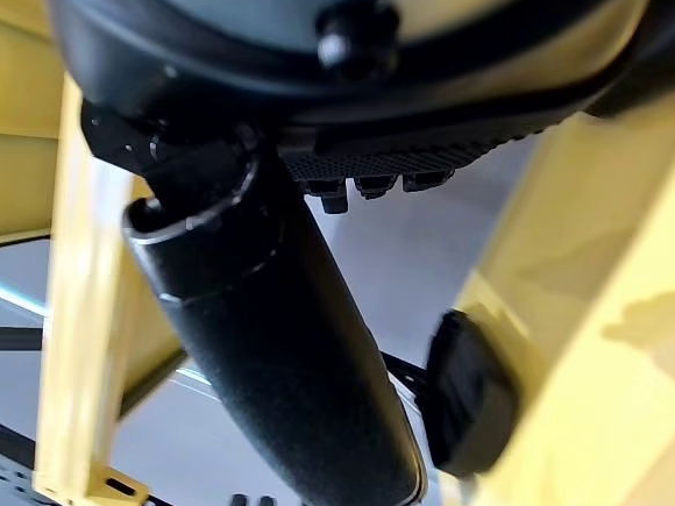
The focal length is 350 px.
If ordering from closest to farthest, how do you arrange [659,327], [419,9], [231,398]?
[419,9] < [231,398] < [659,327]

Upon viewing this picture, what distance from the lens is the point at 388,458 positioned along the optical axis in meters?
0.09

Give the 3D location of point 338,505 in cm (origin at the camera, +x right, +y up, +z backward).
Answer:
(0.0, -6.4, -8.7)

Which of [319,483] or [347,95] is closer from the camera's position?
[347,95]

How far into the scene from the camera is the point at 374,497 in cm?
8.8

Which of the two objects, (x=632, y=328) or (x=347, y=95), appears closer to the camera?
(x=347, y=95)

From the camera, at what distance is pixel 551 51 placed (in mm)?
53

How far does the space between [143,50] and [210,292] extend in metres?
0.04

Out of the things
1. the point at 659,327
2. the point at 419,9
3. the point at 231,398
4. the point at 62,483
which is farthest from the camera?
the point at 62,483

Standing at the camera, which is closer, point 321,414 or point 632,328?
point 321,414

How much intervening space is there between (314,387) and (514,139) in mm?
66

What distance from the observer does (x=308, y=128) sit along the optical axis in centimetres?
6.4

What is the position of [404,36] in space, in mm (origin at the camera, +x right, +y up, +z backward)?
(10, 31, -51)

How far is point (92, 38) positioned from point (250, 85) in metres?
0.02

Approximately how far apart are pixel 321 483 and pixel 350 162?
0.08m

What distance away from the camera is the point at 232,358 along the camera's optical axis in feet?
0.22

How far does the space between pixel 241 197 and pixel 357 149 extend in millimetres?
27

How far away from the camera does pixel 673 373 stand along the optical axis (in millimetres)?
214

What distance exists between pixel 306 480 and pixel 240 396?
0.03 metres

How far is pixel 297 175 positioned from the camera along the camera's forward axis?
8.3cm

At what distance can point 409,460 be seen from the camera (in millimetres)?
93

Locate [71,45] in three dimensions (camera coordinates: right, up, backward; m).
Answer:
(-0.039, 0.031, -0.052)

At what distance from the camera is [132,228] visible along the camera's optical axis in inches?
2.35
